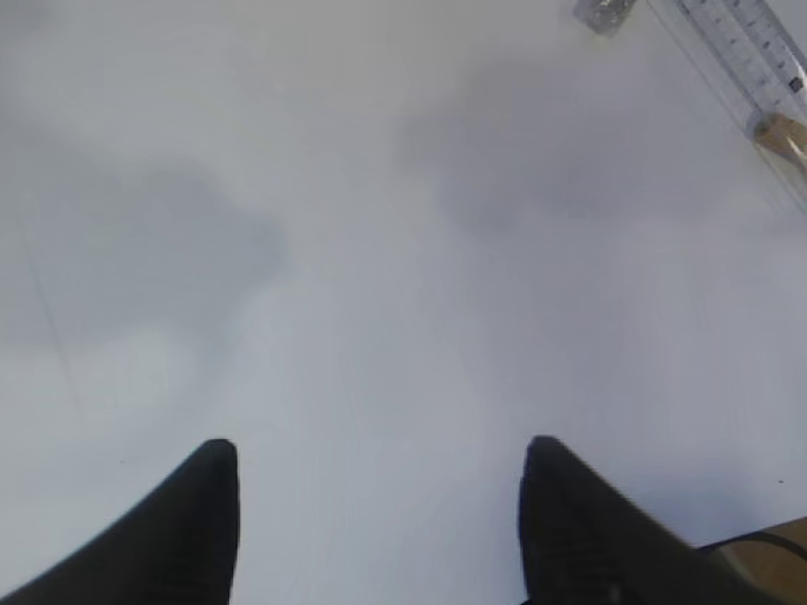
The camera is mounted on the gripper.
The Euclidean distance from the gripper fingertips to the ruler is 26.0 cm.
